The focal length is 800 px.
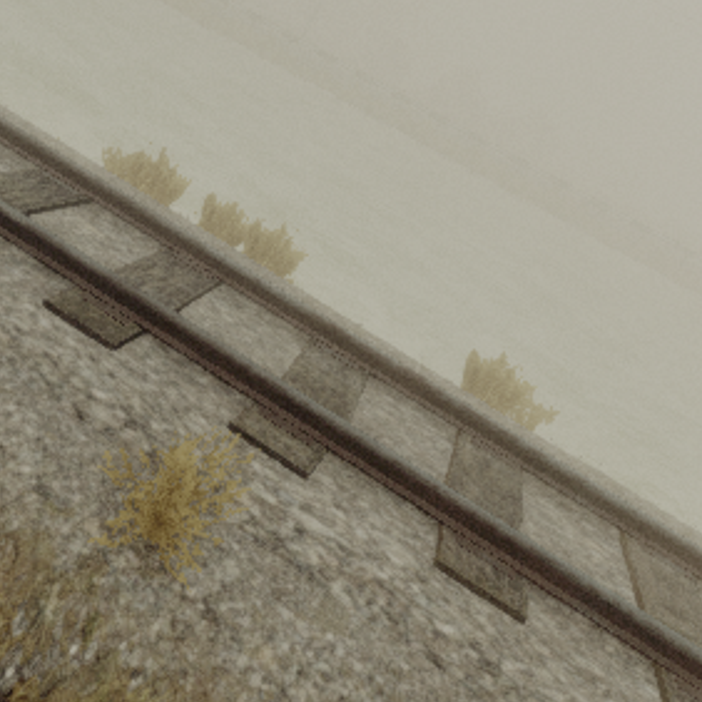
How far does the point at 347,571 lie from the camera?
443 centimetres

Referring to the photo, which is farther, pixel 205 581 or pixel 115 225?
pixel 115 225

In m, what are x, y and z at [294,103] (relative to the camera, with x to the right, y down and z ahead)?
(-2.12, -9.02, 28.13)

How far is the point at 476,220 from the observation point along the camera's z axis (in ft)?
82.1

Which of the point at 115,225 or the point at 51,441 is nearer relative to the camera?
the point at 51,441

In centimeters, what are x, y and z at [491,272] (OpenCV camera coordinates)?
(322, -196, 1970)

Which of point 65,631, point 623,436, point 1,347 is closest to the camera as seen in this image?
point 65,631

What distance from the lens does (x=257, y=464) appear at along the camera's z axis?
467 cm

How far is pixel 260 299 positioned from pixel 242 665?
3.51m

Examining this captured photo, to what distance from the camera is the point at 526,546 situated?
16.8ft

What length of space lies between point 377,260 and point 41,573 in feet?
41.0

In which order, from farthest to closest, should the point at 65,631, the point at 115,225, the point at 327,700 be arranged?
the point at 115,225 → the point at 327,700 → the point at 65,631

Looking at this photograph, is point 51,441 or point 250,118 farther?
point 250,118

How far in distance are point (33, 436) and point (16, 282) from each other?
1346mm

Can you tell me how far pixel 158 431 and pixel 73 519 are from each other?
33.4 inches

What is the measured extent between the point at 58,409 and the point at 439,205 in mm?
20775

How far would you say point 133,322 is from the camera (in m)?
5.14

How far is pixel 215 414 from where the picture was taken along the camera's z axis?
4.86 m

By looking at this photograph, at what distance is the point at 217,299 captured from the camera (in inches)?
251

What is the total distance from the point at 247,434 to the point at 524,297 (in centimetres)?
1513

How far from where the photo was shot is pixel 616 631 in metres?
5.15

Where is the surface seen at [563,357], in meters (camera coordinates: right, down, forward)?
(3.99, 0.03, 16.39)
